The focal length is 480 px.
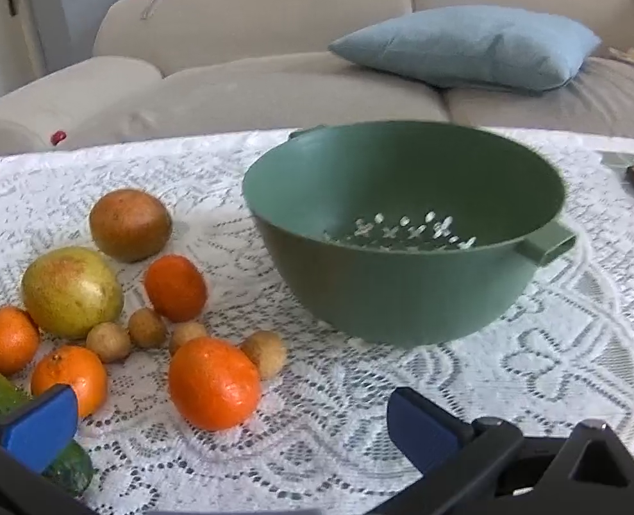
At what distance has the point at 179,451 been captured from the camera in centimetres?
21.8

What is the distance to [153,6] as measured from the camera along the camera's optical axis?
1265 millimetres

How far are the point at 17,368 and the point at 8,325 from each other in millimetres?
29

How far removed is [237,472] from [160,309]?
125mm

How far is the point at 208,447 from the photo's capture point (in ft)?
0.722

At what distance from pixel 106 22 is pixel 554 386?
156.6cm

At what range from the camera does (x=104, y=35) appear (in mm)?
1305

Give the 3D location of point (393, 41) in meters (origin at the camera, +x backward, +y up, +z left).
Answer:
(-0.785, 0.379, -0.147)

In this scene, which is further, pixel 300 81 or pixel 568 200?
pixel 300 81

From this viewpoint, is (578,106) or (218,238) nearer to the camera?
(218,238)

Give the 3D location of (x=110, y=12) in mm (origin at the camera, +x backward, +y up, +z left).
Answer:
(-1307, 807, 633)

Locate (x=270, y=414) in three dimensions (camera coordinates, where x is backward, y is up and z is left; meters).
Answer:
(-0.237, -0.080, 0.022)

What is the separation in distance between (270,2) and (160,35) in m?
0.347

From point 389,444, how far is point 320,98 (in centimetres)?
62.7

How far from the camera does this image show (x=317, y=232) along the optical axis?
0.359 meters

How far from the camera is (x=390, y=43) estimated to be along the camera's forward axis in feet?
2.584

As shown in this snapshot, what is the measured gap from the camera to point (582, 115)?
2.111 ft

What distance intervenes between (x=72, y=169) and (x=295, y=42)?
0.833 meters

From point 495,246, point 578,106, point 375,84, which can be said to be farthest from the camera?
point 375,84

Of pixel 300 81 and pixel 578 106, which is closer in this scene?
pixel 578 106

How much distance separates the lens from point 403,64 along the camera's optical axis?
0.795 meters

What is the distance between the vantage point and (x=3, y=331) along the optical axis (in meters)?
0.253

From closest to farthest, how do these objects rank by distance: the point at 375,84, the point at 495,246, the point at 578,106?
the point at 495,246, the point at 578,106, the point at 375,84
